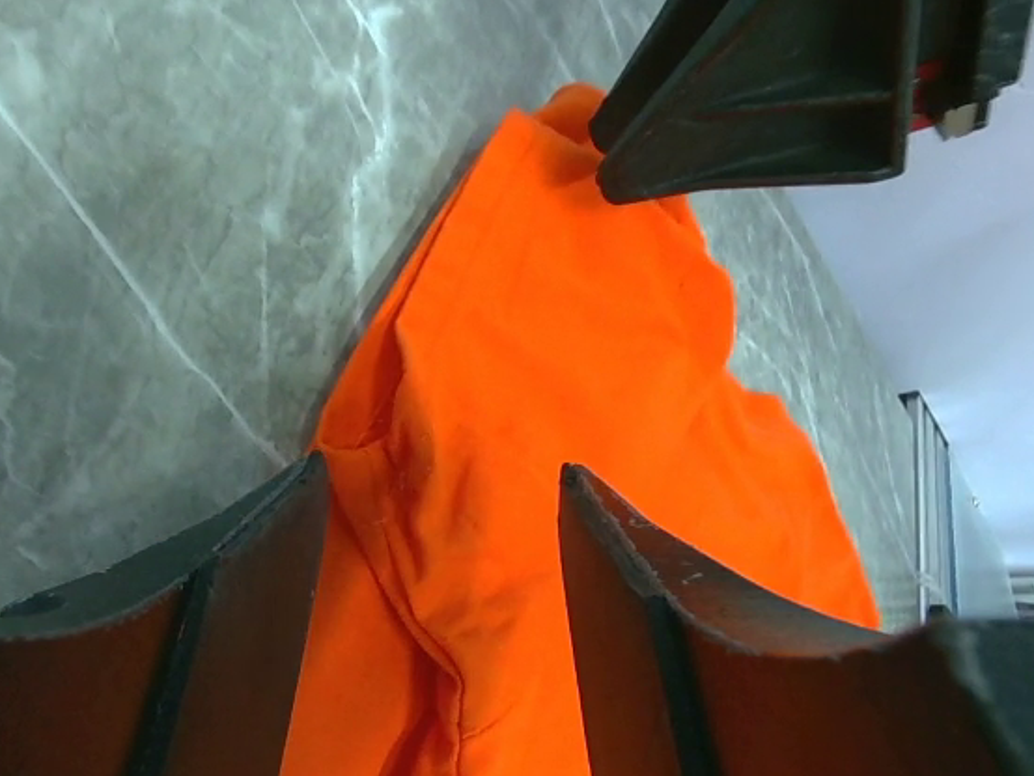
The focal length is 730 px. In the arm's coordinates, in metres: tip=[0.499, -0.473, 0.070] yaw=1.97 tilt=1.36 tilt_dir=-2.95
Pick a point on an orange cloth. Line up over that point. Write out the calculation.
Orange cloth: pixel (553, 331)
Spot straight below the gripper: (352, 504)
Gap right in the image ≈ 0.068 m
Gap up in the image ≈ 0.068 m
Image right, in the arm's axes = (cos(yaw), sin(yaw)) = (cos(1.97), sin(1.97)) = (-0.389, 0.921)
Image up, in the arm's axes = (-sin(yaw), cos(yaw)) = (-0.921, -0.389)
Move = gap right × image right + gap up × image up = 0.068 × (-0.389, 0.921) + 0.068 × (-0.921, -0.389) = (-0.089, 0.036) m
Goal = tip + move = (0.499, -0.473) + (-0.089, 0.036) = (0.410, -0.437) m
Length of the move = √((-0.089)² + 0.036²) = 0.096 m
Lined up already (within 0.02 m)? 0.096 ≥ 0.02, so no
